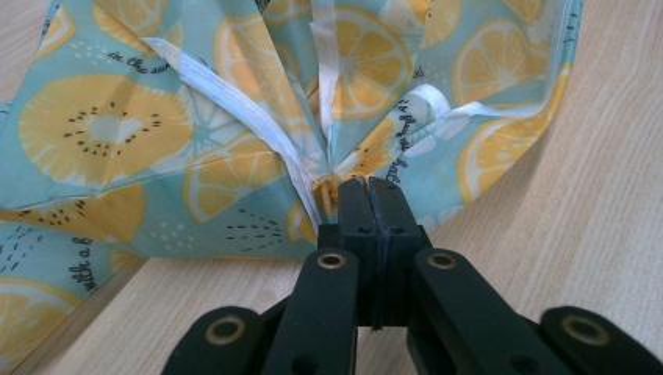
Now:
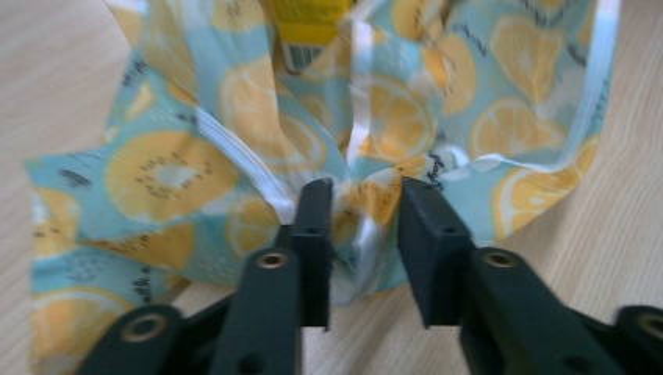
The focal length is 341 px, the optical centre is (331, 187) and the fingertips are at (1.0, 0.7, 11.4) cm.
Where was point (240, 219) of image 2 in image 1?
[199, 178]
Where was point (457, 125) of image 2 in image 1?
[437, 58]
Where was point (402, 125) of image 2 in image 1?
[376, 63]
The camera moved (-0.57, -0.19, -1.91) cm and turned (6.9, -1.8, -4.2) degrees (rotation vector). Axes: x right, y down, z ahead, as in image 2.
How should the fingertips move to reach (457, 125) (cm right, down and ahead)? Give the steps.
Match in image 1: (437, 58)
Lens distortion: small, but there's too little parallax to triangulate reliably
Estimated depth ≈ 15.9 cm
Right of the camera = (x - centre x) × depth / focal length = (457 - 331) × 15.9 / 341 = 5.9 cm
Down from the camera = (y - centre y) × depth / focal length = (125 - 187) × 15.9 / 341 = -2.9 cm
Offset = (right, down, depth) - fingertips = (5.9, -2.9, 15.9) - (1.0, 0.7, 11.4) = (4.9, -3.6, 4.5) cm
Between the fingers? no
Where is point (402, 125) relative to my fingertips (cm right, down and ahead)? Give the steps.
Match in image 1: (376, 63)
Lens distortion: small
Without the rotation = (376, 63) rotated by (-6.9, 1.8, 4.2) degrees = (392, 111)
Disparity in y = 111 - 125 = -14 px
Pixels from centre = 111 - 187 = -76 px
Depth = (focal length × move down - pixels from centre × move ahead) / disparity = (341 × (-0.19) - (-76) × (-1.91)) / (-14) = (-64.79 - 145.16) / (-14) = -209.95 / (-14) = 15.0 cm
Right of the camera = (x - centre x) × depth / focal length = (402 - 331) × 15.0 / 341 = 3.1 cm
Down from the camera = (y - centre y) × depth / focal length = (125 - 187) × 15.0 / 341 = -2.7 cm
Offset = (right, down, depth) - fingertips = (3.1, -2.7, 15.0) - (1.0, 0.7, 11.4) = (2.1, -3.4, 3.6) cm
Between the fingers? no
